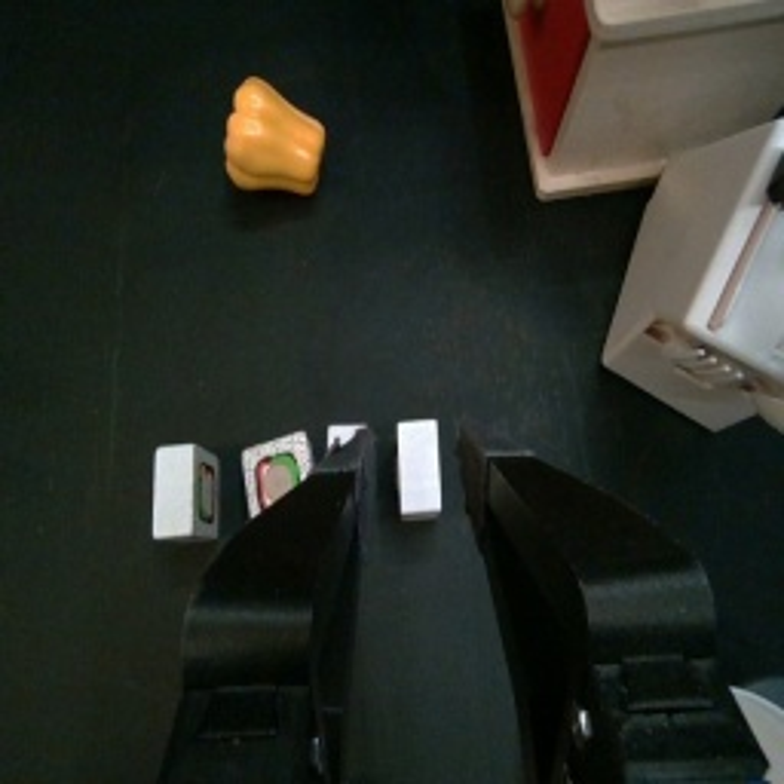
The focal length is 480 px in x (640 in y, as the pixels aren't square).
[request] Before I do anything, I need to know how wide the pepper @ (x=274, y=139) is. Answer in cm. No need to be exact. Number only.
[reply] 6
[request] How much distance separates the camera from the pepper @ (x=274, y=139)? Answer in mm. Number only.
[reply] 297
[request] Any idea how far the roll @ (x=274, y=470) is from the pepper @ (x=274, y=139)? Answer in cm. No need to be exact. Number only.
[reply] 15
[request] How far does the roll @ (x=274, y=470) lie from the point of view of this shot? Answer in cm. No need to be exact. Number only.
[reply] 27
